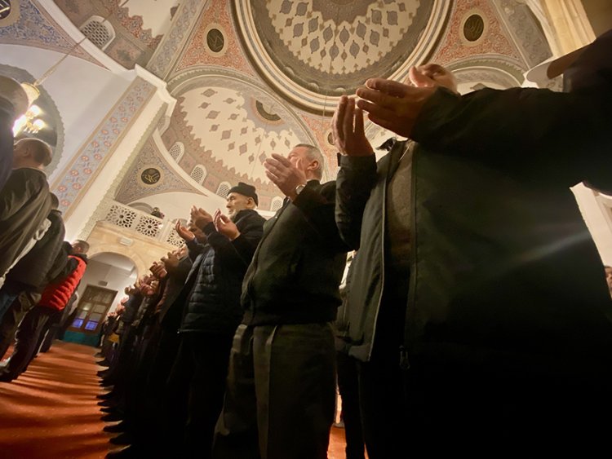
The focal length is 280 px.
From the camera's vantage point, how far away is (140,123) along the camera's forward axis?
22.2ft

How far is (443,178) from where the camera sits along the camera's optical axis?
24.9 inches

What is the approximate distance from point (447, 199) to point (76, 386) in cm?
495

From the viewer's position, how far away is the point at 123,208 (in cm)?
978

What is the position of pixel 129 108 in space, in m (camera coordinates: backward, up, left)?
(-6.73, 2.92, 4.24)

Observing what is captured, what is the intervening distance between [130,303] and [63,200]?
284 cm

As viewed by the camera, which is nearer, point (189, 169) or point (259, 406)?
point (259, 406)

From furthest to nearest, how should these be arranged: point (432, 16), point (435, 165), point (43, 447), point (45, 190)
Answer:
point (432, 16) > point (45, 190) > point (43, 447) > point (435, 165)

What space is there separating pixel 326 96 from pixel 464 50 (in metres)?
4.37

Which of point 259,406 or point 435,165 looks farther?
point 259,406

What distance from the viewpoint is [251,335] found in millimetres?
1202

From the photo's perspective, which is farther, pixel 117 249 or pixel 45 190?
pixel 117 249

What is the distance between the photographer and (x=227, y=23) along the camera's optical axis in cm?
821

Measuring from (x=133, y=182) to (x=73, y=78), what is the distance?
3913 mm

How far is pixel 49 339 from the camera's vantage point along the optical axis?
23.7 ft

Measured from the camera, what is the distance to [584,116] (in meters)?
0.53

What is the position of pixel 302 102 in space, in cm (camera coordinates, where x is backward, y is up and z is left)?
(-988, 449, 13)

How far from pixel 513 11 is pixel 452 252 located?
24.6ft

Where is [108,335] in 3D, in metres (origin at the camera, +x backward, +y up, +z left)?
(-9.41, -3.56, 6.65)

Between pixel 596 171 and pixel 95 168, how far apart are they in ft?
25.6

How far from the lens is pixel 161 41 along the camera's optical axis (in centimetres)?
707

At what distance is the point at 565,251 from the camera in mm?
492

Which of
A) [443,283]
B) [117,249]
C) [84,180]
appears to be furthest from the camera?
[117,249]
